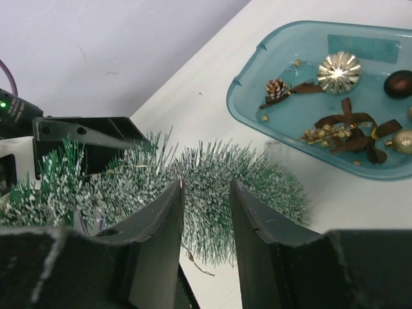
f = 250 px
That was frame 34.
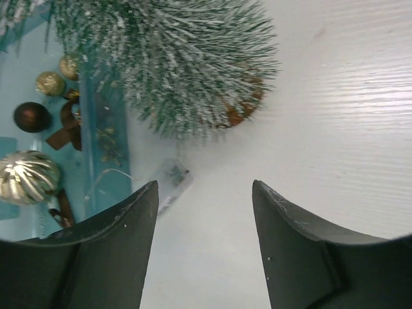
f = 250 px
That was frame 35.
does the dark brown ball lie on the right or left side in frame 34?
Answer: right
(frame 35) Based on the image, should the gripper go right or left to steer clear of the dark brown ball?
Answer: right
